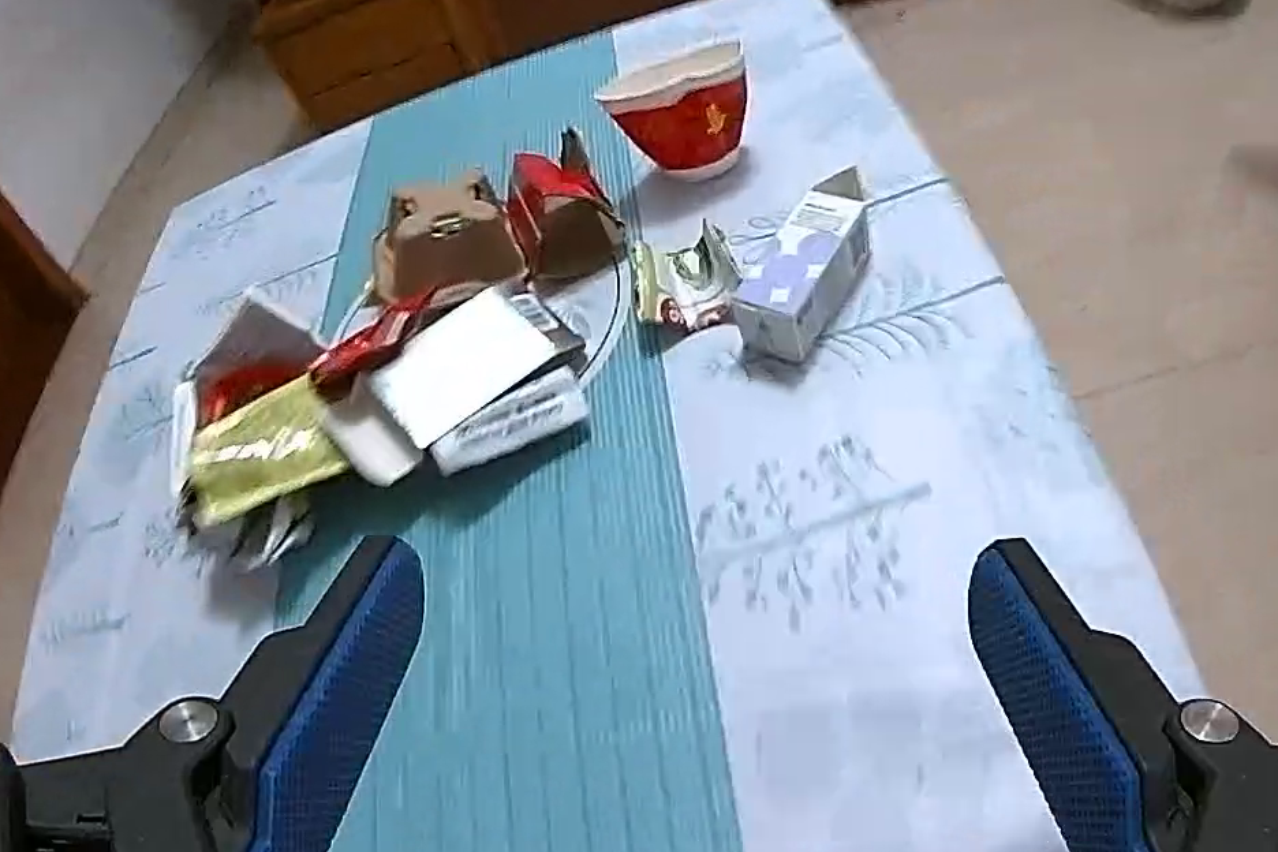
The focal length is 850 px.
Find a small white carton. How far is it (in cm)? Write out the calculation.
Position in the image: (799, 268)
Edge pixels: (748, 358), (860, 194)
Size in the image = √((860 - 748)² + (358 - 194)²) = 199 px
Actual size ≈ 10.9 cm
Depth = focal length · actual size / size in the image = 850 · 10.9 / 199 = 46.6 cm
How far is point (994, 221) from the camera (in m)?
1.35
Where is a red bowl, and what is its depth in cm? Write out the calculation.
Position in the image: (682, 108)
Edge pixels: (664, 58), (705, 179)
Size in the image = √((705 - 664)² + (179 - 58)²) = 128 px
Actual size ≈ 8.2 cm
Depth = focal length · actual size / size in the image = 850 · 8.2 / 128 = 54.5 cm
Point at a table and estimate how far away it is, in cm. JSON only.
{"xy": [930, 630], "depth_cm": 32.6}
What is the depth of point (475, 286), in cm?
49.3
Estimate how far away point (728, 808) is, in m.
0.30
